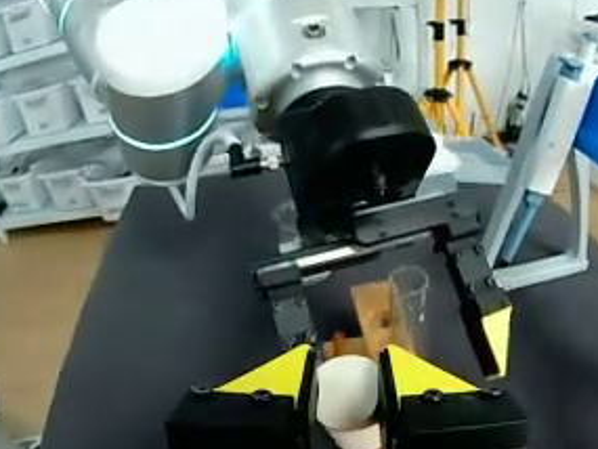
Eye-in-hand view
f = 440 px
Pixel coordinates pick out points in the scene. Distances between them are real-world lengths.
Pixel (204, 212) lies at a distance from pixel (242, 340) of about 0.287 m.
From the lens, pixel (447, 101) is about 1.741 m away.
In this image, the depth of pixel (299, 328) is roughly 0.234 m.
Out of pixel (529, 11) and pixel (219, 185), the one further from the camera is pixel (529, 11).
